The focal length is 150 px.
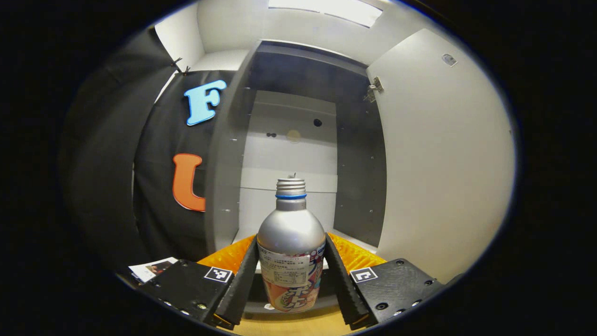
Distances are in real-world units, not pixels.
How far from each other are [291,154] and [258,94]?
1.008 feet

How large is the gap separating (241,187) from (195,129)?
0.463m

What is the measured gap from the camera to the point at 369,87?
334mm

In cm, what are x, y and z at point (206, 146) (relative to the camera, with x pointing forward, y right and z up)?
(60.1, -42.1, 11.1)

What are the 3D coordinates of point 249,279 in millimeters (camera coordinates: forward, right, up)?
(74, -34, -89)

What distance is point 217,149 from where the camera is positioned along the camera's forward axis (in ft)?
0.651

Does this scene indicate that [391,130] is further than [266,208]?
No

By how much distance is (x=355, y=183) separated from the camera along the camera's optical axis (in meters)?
0.416

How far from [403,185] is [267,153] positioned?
400 mm

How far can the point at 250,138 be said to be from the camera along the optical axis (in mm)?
479

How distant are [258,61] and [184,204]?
672 mm

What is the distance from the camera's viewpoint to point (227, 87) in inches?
27.84

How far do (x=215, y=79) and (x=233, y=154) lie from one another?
81.6cm

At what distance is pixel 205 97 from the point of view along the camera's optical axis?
64.7cm

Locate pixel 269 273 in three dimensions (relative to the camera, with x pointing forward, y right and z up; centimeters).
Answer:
(9.1, -2.3, -9.5)

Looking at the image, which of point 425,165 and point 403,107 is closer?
point 425,165

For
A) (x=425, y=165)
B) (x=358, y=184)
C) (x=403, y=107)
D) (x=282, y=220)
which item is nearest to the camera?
(x=282, y=220)

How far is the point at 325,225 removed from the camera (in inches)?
19.46

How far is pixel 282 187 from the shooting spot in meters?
0.108

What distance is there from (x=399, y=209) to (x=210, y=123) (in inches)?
32.32

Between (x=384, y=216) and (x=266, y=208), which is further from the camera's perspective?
(x=266, y=208)

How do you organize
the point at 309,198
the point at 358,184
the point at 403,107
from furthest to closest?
the point at 309,198 > the point at 358,184 > the point at 403,107

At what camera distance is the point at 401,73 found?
8.45 inches
